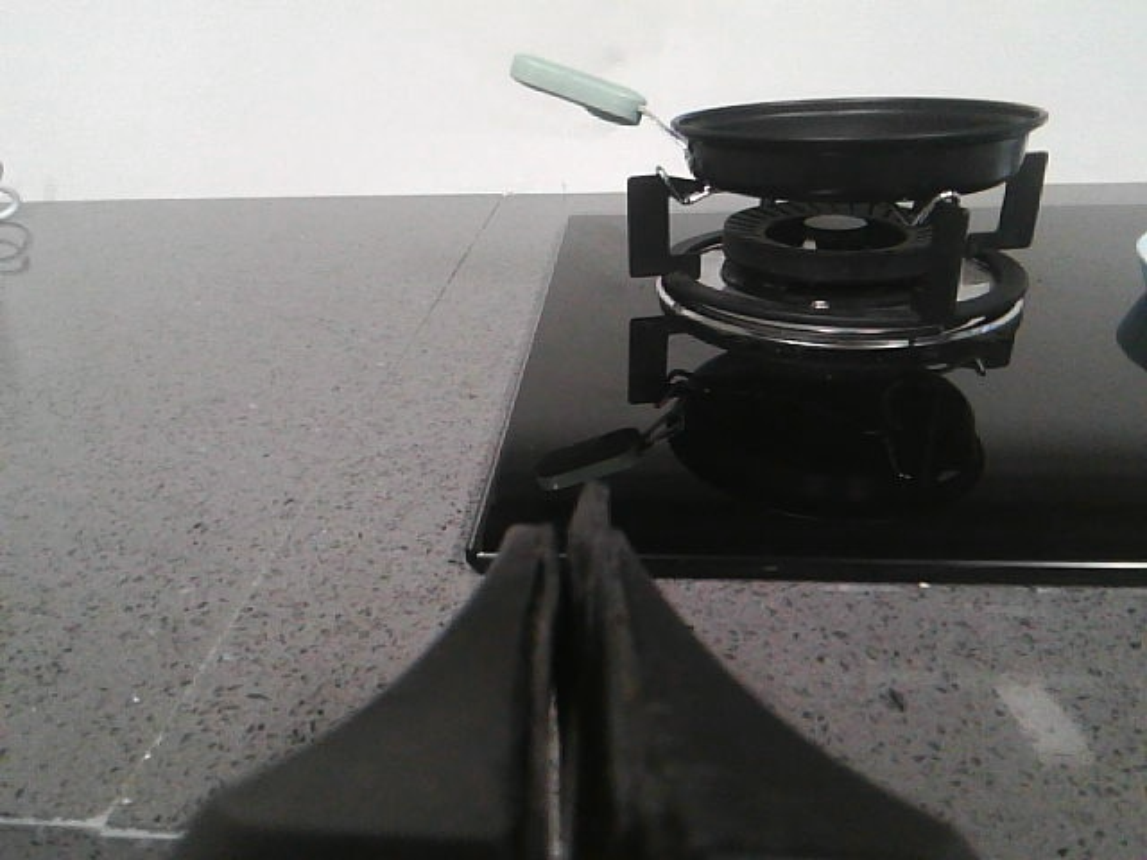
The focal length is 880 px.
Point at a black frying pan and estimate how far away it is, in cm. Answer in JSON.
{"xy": [857, 151], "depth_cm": 34.9}
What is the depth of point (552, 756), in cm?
9.6
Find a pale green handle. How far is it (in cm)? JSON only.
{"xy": [615, 103], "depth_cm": 39.9}
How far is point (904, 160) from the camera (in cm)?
34.8
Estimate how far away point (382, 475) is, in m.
0.306
